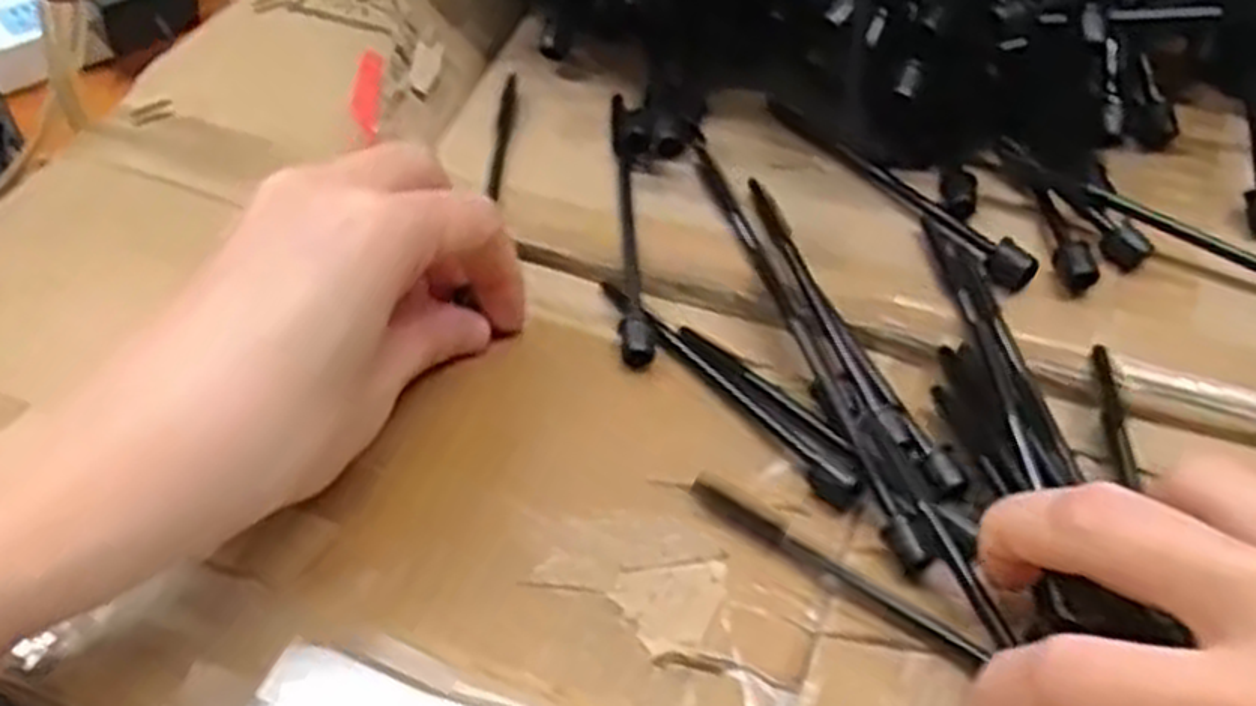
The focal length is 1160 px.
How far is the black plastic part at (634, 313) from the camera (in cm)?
34.4
